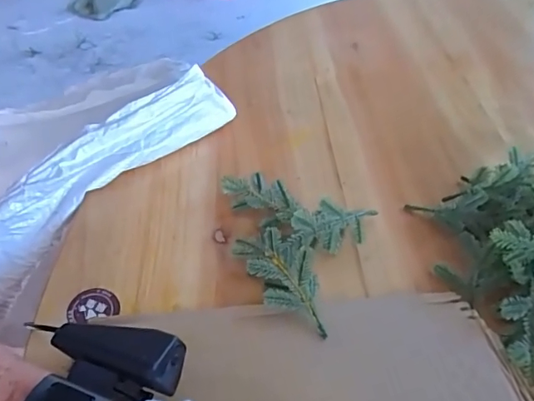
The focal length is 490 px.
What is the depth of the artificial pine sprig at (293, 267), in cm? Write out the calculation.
Opposite edges: (221, 182), (362, 240)
Real size ~ 11.0 cm
Apparent size = sqrt((362 - 221)**2 + (240 - 182)**2) = 152 px
Distance from the camera = focal length * real size / apparent size = 490 * 11.0 / 152 = 35.5 cm
